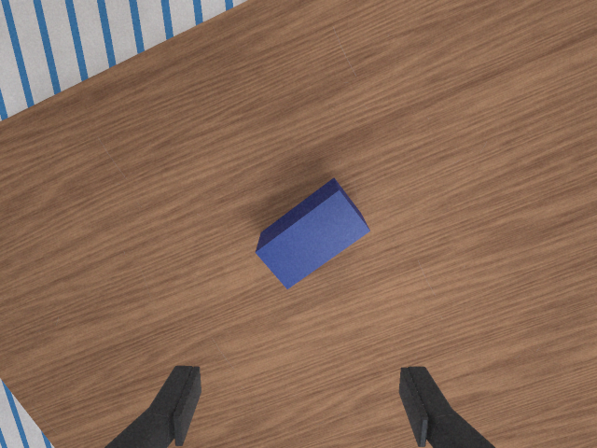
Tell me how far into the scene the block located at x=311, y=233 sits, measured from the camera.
9.5 inches
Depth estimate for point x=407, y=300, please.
11.7 inches
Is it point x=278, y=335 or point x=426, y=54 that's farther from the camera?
point x=278, y=335
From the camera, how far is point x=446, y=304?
11.7 inches
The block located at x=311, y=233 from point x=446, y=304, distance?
5.1 inches
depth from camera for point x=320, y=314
11.8 inches
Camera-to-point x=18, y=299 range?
11.7 inches
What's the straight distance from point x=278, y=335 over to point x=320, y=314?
1.5 inches
